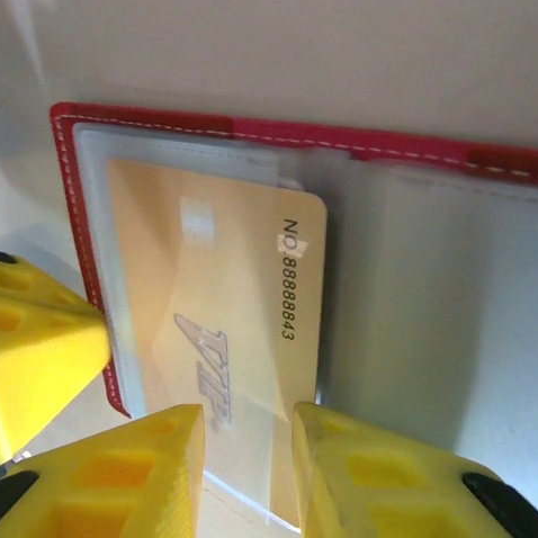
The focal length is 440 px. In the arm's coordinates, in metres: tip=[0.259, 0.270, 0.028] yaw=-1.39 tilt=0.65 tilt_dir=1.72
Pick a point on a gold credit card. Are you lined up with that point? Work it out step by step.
Gold credit card: pixel (221, 253)
Where the gripper would land if lowered vertically: (275, 400)
Error right in the image ≈ -0.014 m
Error up in the image ≈ 0.033 m
Image right, in the arm's axes = (cos(yaw), sin(yaw)) = (cos(-1.39), sin(-1.39)) = (0.180, -0.984)
Image up, in the arm's axes = (-sin(yaw), cos(yaw)) = (0.984, 0.180)
Move = error right × image right + error up × image up = -0.014 × (0.180, -0.984) + 0.033 × (0.984, 0.180) = (0.030, 0.020) m
New position = tip + move = (0.259, 0.270) + (0.030, 0.020) = (0.289, 0.290) m
Distance to move = √(0.030² + 0.020²) = 0.036 m
Lined up (within 0.02 m)? 0.036 ≥ 0.02, so no
